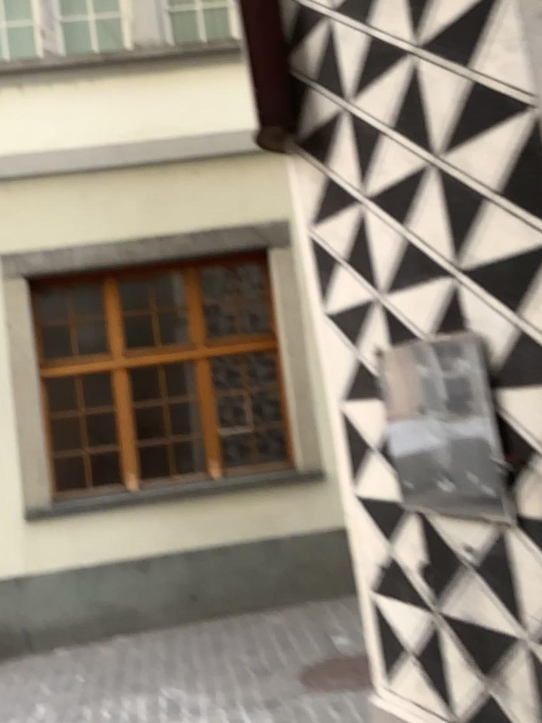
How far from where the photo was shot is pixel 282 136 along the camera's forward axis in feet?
10.1

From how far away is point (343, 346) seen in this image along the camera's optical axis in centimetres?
302

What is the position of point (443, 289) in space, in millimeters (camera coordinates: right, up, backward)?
(399, 168, -2396)

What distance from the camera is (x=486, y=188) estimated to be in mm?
2167

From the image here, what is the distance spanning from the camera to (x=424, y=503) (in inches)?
104

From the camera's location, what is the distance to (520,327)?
6.97 ft

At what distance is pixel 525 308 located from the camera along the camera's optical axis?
2.10 metres

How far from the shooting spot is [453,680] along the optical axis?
2.60 meters

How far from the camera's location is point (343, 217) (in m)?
2.87

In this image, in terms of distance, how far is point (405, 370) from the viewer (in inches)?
103
